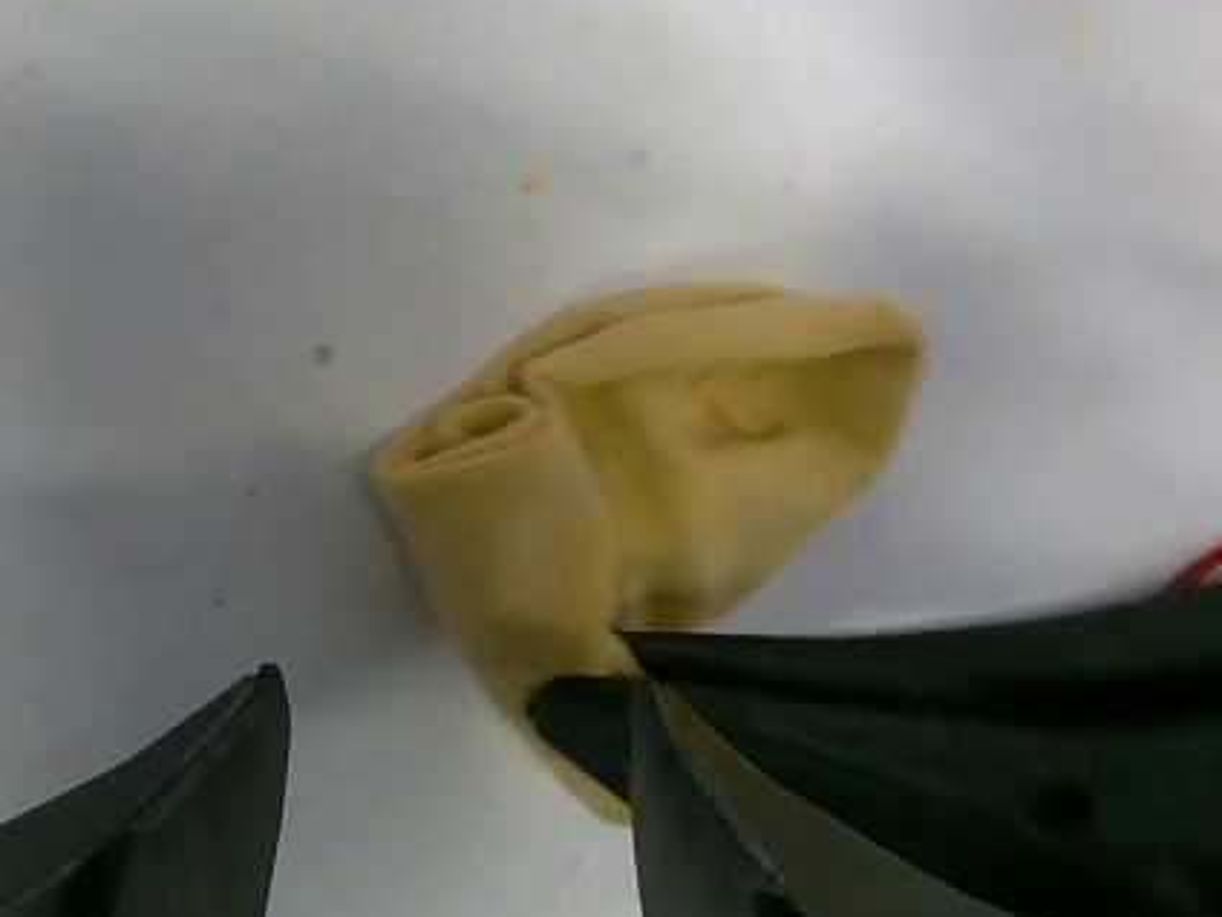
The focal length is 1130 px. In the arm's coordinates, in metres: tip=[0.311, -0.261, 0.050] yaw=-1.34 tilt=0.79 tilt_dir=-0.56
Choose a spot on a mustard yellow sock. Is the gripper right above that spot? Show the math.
Mustard yellow sock: at (658, 442)
Where the gripper would land: (316, 608)
Offset right in the image ≈ 0.053 m
Offset up in the image ≈ 0.024 m
Image right, in the arm's axes = (cos(yaw), sin(yaw)) = (cos(-1.34), sin(-1.34)) = (0.229, -0.973)
Image up, in the arm's axes = (-sin(yaw), cos(yaw)) = (0.973, 0.229)
Move = offset right × image right + offset up × image up = 0.053 × (0.229, -0.973) + 0.024 × (0.973, 0.229) = (0.035, -0.046) m
Goal = tip + move = (0.311, -0.261) + (0.035, -0.046) = (0.346, -0.307) m
Distance to move = √(0.035² + (-0.046)²) = 0.058 m
Lined up (within 0.02 m)? 0.058 ≥ 0.02, so no
